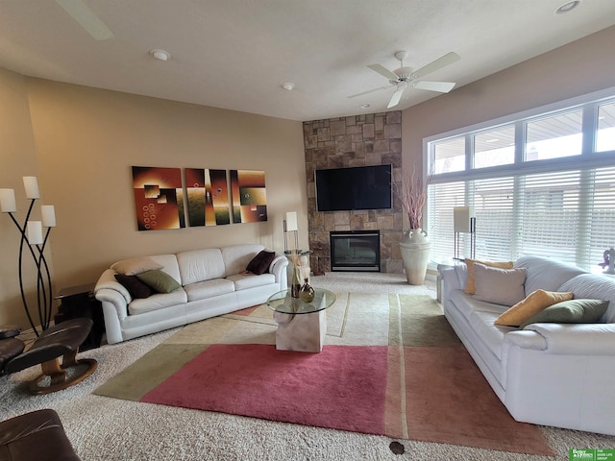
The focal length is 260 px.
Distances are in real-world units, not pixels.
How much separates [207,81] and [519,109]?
4.09 metres

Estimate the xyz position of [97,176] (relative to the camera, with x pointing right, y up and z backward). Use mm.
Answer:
(-2877, 744, -3623)

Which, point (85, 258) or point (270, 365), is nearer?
point (270, 365)

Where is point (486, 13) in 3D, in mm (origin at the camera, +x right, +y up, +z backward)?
(1629, 1969, -2402)

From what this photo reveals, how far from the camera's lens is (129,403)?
2.08m

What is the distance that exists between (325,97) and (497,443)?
4385 millimetres

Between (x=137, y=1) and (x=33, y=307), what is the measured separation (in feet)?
11.9

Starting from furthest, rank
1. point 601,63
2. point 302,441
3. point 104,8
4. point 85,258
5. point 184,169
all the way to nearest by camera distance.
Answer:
1. point 184,169
2. point 85,258
3. point 601,63
4. point 104,8
5. point 302,441

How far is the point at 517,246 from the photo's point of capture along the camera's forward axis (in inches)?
144

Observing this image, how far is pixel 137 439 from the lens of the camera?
1.75 metres

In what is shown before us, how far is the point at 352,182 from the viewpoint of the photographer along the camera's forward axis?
5328 mm

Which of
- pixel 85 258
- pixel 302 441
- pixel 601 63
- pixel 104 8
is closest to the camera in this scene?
pixel 302 441

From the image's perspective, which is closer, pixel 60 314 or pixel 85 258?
pixel 60 314

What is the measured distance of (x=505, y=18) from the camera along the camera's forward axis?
248 centimetres

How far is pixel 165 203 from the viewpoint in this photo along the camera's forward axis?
4.07 meters

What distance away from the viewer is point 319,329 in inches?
105

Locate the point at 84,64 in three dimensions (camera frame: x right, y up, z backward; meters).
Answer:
(-2.50, 1.86, -2.96)

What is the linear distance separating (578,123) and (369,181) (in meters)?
2.91

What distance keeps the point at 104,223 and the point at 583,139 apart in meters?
6.02

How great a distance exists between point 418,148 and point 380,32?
8.69 feet

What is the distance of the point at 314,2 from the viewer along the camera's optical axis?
2176 mm

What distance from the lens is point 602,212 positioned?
2.85 metres

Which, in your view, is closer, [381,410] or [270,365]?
[381,410]
